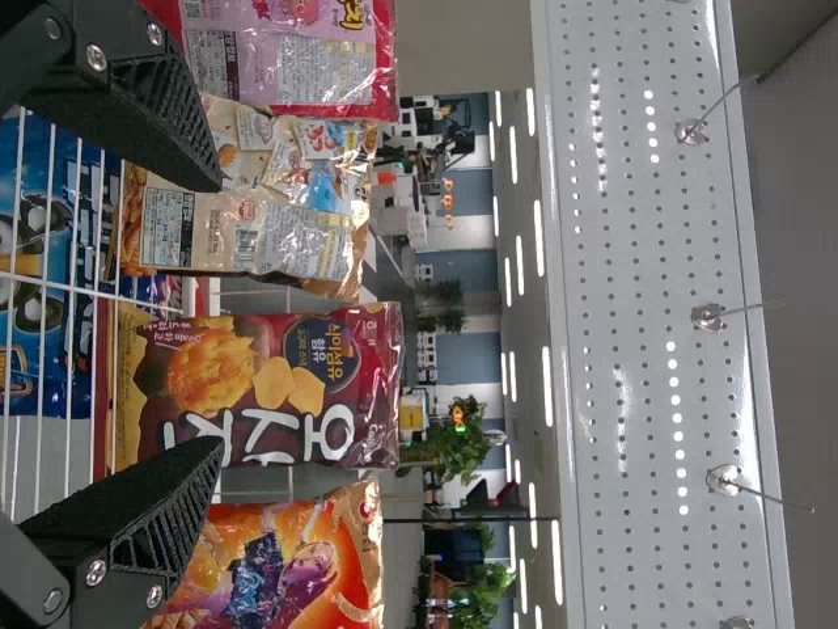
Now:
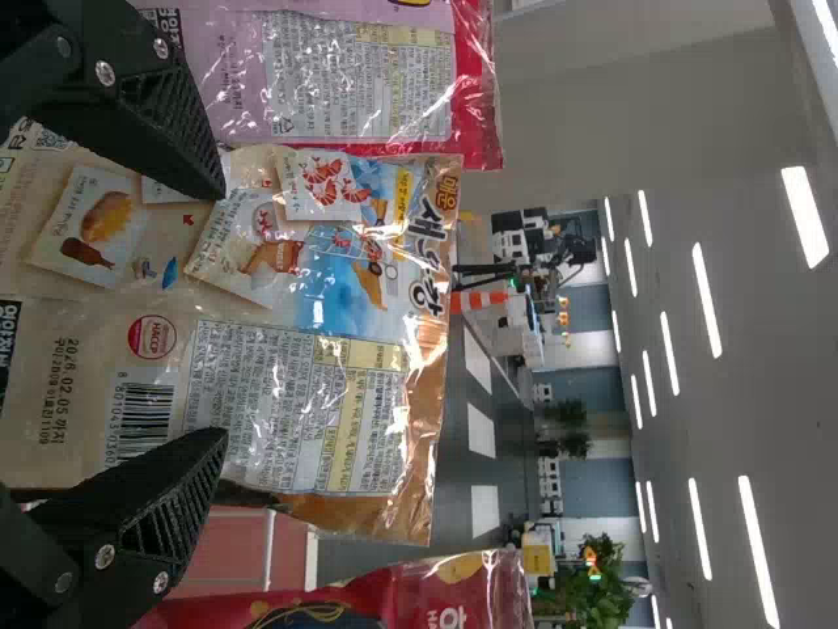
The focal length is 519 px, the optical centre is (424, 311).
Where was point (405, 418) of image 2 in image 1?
[350, 248]
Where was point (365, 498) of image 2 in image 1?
[333, 281]
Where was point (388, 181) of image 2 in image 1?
[344, 136]
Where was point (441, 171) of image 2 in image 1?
[369, 127]
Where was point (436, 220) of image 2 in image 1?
[365, 154]
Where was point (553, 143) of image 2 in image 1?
[444, 38]
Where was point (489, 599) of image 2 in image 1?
[385, 320]
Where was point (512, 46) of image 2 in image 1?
out of view
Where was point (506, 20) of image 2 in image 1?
out of view
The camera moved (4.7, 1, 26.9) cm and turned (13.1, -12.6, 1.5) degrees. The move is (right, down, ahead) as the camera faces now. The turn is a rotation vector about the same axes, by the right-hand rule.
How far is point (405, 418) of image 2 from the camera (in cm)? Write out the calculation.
Match in image 1: (350, 248)
Lens distortion: small
With the camera's turn undone = (350, 248) rotated by (-13.1, 12.6, -1.5) degrees = (465, 368)
Shift in x = 465 - 405 = 60 px
Pixels from centre = 465 - 424 = 41 px
Depth = (focal length * move right - pixels from centre * move ahead) / shift = (519 * 4.7 - 41 * 26.9) / 60 = (2439.3 - 1102.9) / 60 = 1336.4 / 60 = 22.3 cm
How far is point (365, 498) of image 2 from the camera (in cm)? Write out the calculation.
Match in image 1: (333, 281)
Lens distortion: small
With the camera's turn undone = (333, 281) rotated by (-13.1, 12.6, -1.5) degrees = (449, 402)
Shift in y = 402 - 498 = -96 px
Pixels from centre = 402 - 311 = 91 px
Depth = (focal length * move down - pixels from centre * move ahead) / shift = (519 * 1 - 91 * 26.9) / (-96) = (519 - 2447.9) / (-96) = -1928.9 / (-96) = 20.1 cm
